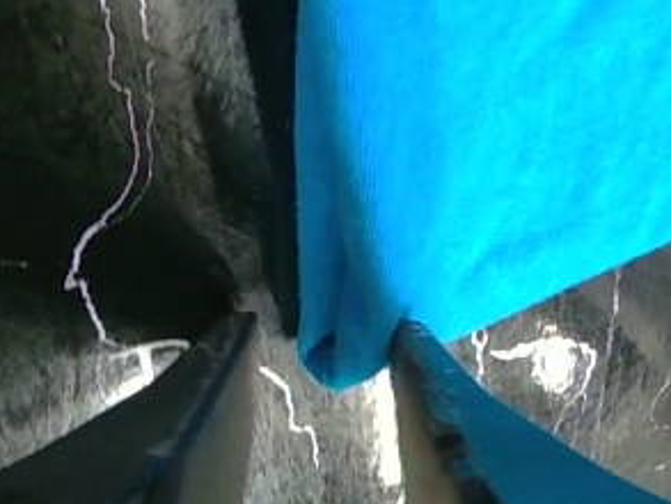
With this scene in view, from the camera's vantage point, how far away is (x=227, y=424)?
0.120 metres

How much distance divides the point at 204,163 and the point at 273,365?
0.045 meters

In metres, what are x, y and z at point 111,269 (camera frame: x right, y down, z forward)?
(-0.033, 0.003, 0.133)

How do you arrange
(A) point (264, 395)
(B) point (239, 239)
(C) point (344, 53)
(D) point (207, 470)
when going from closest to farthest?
(D) point (207, 470)
(C) point (344, 53)
(B) point (239, 239)
(A) point (264, 395)

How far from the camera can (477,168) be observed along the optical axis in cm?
14.5

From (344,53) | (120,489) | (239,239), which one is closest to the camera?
(120,489)

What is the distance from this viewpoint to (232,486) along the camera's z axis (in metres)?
0.125

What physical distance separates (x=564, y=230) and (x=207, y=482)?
0.089 meters

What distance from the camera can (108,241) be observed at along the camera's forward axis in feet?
0.429

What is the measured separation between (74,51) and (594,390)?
16.2 cm

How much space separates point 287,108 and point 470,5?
31 millimetres

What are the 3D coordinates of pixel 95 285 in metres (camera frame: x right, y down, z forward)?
(-0.036, 0.005, 0.133)

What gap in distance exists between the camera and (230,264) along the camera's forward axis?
0.475 ft

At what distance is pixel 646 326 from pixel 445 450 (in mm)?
150

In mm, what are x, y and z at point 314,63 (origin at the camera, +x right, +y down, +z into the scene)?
(-3, -26, 125)

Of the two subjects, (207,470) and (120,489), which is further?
(207,470)

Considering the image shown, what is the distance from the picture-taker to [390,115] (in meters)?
0.132

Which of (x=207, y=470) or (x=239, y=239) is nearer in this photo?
(x=207, y=470)

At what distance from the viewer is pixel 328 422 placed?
0.582 feet

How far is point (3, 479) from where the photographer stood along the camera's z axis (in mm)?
80

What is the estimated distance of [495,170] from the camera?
147mm

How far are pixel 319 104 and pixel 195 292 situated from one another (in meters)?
0.037

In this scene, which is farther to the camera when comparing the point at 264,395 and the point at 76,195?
the point at 264,395
